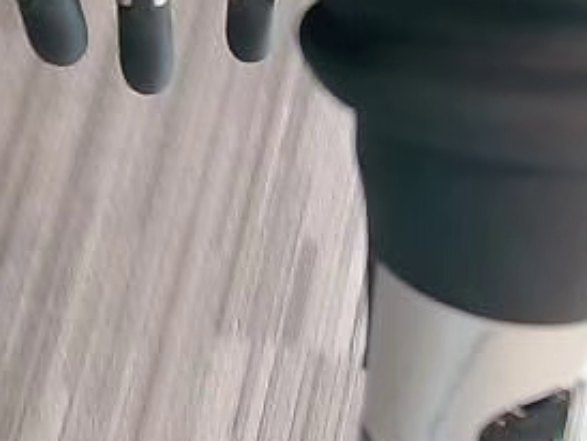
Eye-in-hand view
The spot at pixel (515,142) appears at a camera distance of 6.5 centimetres.
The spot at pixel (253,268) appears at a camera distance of 76.2 centimetres.
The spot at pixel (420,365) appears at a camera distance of 8.0 centimetres.
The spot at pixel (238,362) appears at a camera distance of 75.9 centimetres.
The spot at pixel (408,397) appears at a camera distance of 8.3 centimetres.
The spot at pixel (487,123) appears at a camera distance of 6.4 centimetres.
